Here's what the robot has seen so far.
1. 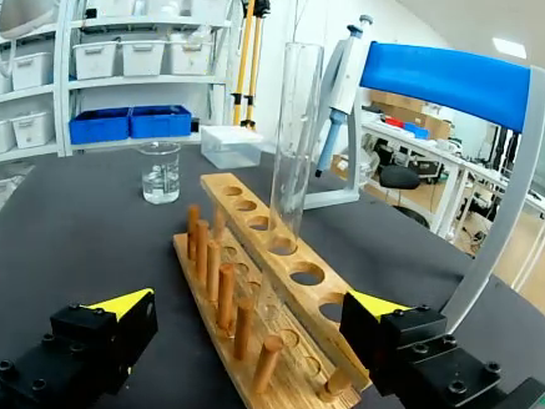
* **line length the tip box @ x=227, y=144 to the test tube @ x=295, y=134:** 40.4 cm
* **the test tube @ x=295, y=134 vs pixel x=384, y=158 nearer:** the test tube @ x=295, y=134
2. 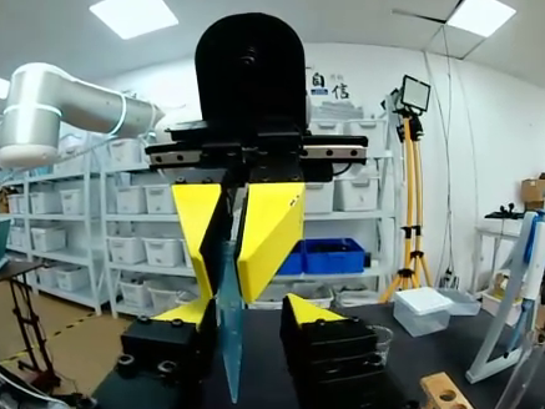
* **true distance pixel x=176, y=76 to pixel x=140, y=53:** 50.7 cm
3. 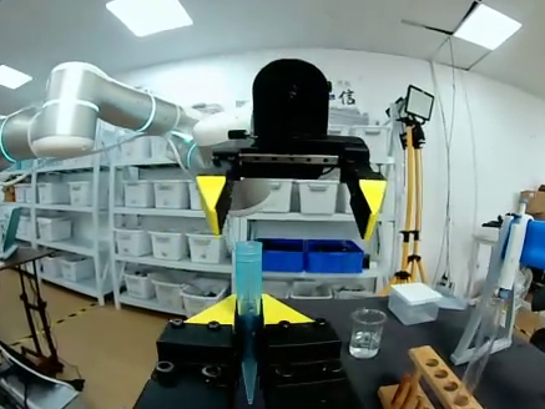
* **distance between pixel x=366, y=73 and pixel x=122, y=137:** 244.2 cm
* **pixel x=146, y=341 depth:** 155.6 cm
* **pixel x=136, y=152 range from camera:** 202.2 cm
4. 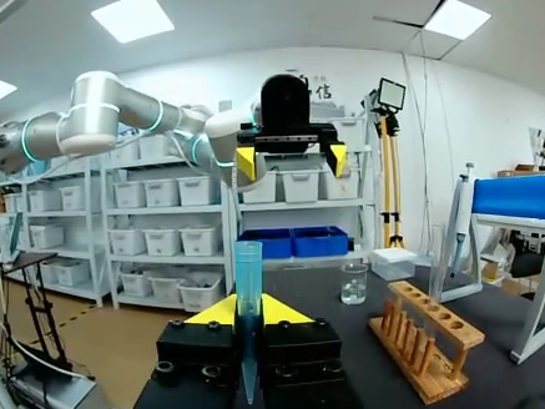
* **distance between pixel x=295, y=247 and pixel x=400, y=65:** 241.2 cm
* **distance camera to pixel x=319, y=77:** 251.4 cm
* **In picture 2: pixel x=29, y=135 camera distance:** 27.1 cm
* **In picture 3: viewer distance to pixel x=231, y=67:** 246.7 cm
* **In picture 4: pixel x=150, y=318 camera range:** 191.6 cm
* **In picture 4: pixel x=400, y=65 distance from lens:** 249.9 cm
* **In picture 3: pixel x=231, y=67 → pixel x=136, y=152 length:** 132.7 cm
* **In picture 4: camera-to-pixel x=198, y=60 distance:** 254.1 cm
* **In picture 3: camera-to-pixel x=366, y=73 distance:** 234.1 cm
